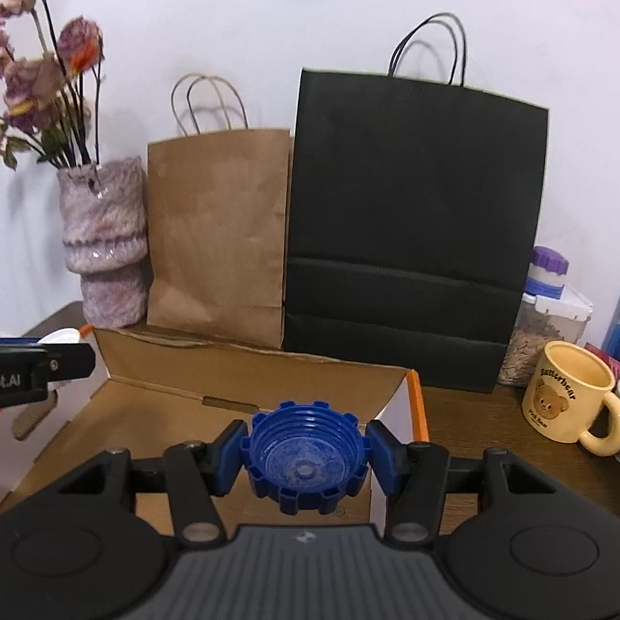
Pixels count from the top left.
Query: Suppose the blue bottle cap at column 304, row 455 gets carried past the yellow mug to its far side. Would it go right or left across the image?
Result: right
Query: Is the yellow mug's pixel x-coordinate less than half the image width?
Result: no
Query: If something struck the white lid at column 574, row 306 on its right as seen in the photo, would the white lid move toward the edge or the middle of the frame?
Result: the middle
Query: If your eyes travel down the frame, which of the blue bottle cap at column 304, row 455 or the white lid is the final one they meet?
Result: the blue bottle cap
Query: In a camera frame with z pointing forward, is the z-offset from the blue bottle cap at column 304, row 455 to the white lid negative or positive?
Result: positive
Query: Suppose the picture is mirrored top-to-bottom. Is the white lid then to the left or right of the blue bottle cap at column 304, row 455?
Result: right
